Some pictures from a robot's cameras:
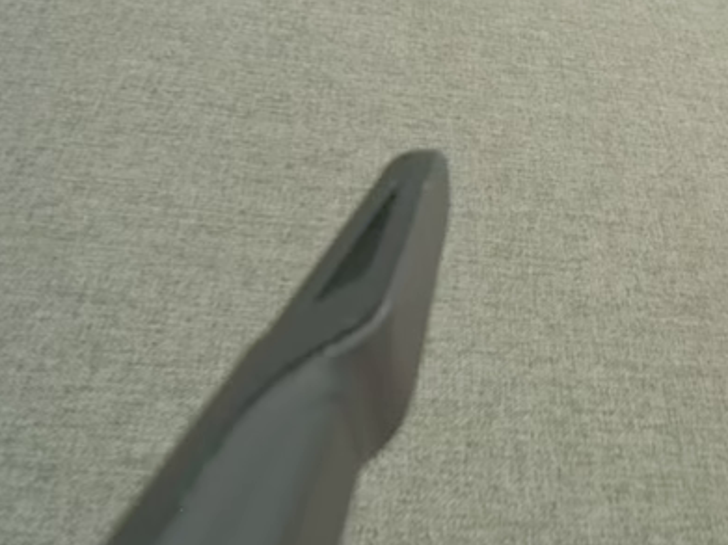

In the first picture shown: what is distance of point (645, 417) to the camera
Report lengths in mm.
Close to 200mm.
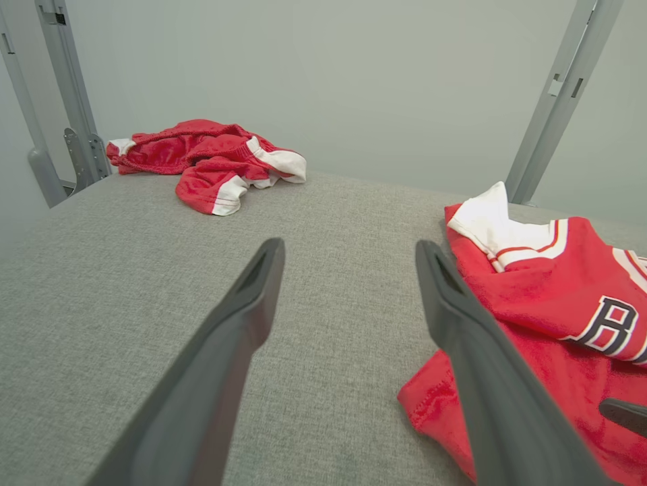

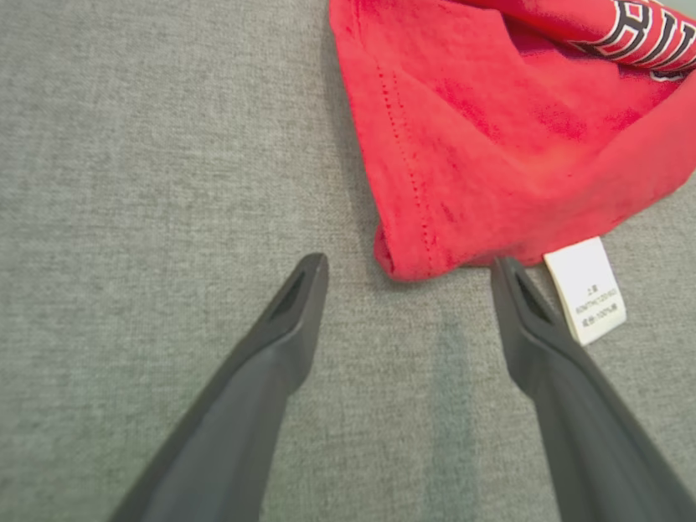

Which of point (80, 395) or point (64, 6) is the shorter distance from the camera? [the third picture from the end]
Point (80, 395) is nearer the lens.
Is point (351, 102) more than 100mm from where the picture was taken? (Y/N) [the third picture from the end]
Y.
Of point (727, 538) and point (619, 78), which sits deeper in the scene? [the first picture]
Probably point (619, 78).
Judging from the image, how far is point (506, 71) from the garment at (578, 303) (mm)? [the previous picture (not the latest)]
The distance is about 524mm.
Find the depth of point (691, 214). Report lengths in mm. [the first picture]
Depth: 244mm.
